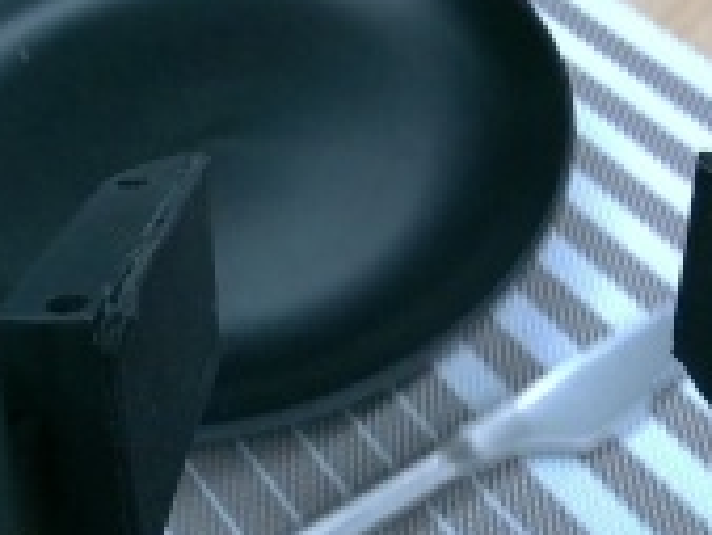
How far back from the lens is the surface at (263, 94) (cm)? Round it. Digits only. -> 29
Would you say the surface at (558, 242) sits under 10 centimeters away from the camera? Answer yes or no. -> No.
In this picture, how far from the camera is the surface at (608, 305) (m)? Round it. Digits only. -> 0.25
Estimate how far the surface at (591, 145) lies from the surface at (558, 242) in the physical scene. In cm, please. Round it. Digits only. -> 4
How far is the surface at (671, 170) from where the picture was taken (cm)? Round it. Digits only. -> 27
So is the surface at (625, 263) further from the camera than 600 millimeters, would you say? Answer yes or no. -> No.
